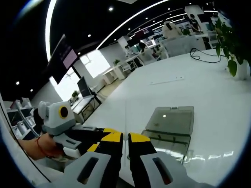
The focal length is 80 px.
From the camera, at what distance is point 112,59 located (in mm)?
5606

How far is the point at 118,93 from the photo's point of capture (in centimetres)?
81.5

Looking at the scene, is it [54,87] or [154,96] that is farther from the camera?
[54,87]

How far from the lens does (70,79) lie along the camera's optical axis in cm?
393.2

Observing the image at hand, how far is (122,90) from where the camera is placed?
0.822 meters

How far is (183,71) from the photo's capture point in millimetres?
479

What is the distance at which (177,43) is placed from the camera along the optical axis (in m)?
0.777

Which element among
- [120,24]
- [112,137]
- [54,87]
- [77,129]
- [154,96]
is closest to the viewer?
[112,137]

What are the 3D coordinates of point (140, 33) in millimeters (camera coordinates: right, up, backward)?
(466, 2005, -2097)

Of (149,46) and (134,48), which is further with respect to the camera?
(134,48)

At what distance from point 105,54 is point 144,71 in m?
5.407

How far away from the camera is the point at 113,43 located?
5485 millimetres

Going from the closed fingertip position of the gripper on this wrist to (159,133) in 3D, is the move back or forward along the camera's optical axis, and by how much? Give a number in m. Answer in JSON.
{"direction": "forward", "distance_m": 0.100}

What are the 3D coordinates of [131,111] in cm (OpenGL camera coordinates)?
(3.5, -8.8, -46.1)

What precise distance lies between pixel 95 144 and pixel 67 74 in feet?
16.826

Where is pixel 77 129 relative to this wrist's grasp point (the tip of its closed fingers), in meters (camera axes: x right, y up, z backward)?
(-0.117, -0.017, -0.033)

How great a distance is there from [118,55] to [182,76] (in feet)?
20.542

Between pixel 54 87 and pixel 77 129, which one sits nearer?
pixel 77 129

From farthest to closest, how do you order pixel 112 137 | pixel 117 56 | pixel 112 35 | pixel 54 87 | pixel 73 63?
pixel 117 56
pixel 112 35
pixel 54 87
pixel 73 63
pixel 112 137

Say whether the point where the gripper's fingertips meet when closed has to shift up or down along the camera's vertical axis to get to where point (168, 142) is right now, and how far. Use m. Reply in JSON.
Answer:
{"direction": "down", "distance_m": 0.086}

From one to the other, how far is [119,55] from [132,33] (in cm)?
209.9

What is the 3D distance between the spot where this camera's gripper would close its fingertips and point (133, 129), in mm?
240

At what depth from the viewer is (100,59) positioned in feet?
16.815

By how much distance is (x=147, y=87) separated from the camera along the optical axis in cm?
59.3

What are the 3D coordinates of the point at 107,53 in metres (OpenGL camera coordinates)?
(-1.350, 3.158, -5.412)

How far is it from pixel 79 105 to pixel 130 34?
20.435ft

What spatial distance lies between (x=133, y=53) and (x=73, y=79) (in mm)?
3611
